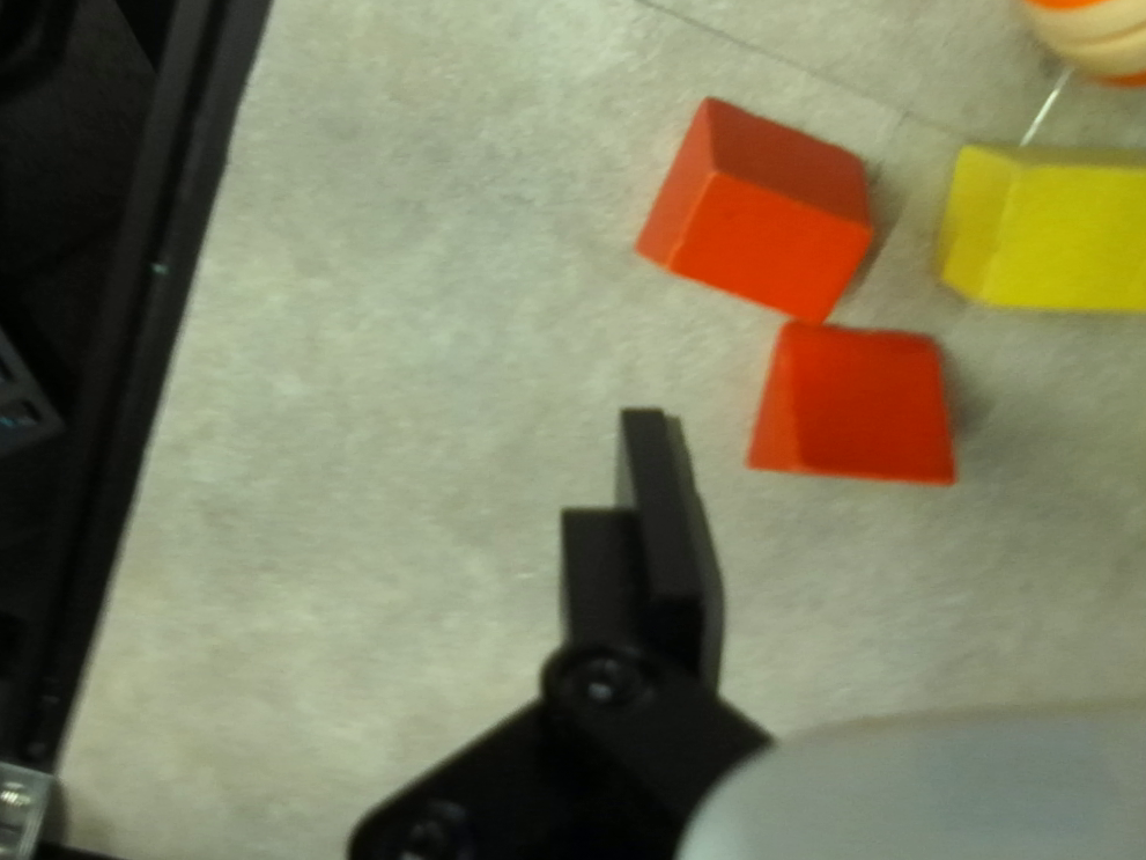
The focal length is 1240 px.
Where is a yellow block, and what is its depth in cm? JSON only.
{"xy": [1064, 228], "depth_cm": 26.1}
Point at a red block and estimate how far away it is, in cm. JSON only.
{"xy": [756, 228], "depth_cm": 26.4}
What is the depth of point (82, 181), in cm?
121.8
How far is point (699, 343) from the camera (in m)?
0.312
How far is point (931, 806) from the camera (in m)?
0.076
